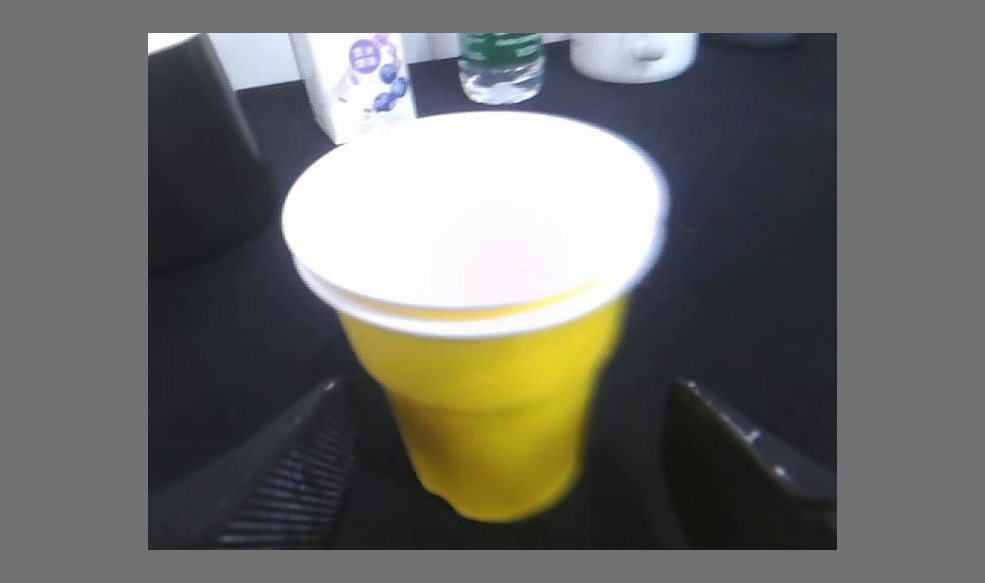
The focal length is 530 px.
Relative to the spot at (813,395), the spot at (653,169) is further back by 115 millimeters.
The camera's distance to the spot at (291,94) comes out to 392 millimeters.
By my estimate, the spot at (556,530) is 130 millimeters from the camera.
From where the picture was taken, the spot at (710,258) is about 205 millimeters away.
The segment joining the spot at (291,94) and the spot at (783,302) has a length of 353 millimeters.
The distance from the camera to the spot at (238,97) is 398 millimeters.
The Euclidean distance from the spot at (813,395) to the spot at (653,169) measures 145 millimeters.
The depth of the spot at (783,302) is 183 millimeters.
